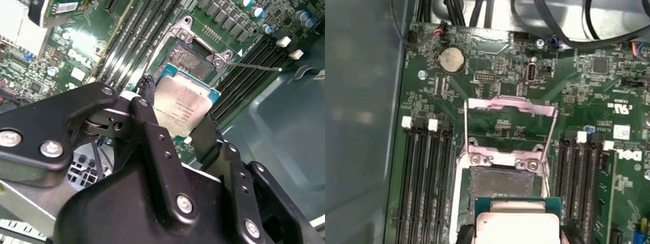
Question: For this image, determine the depth of the open socket at (500, 181).
(A) 163 millimeters
(B) 240 millimeters
Answer: (B)

Question: Give the 3D distance separating the open socket at (500, 181) and pixel (644, 124).
(A) 607 millimeters
(B) 1322 millimeters
(C) 128 millimeters
(D) 279 millimeters
Answer: (C)

Question: Find the distance between pixel (575, 206) and the camera.
(A) 108 millimeters
(B) 73 millimeters
(C) 238 millimeters
(D) 161 millimeters
Answer: (C)

Question: For pixel (590, 121) and pixel (341, 99), which is farther from the camera?
(A) pixel (341, 99)
(B) pixel (590, 121)
Answer: (B)

Question: Of pixel (523, 177) and pixel (363, 78), is the latter farther from the camera?
(A) Yes
(B) No
Answer: (B)

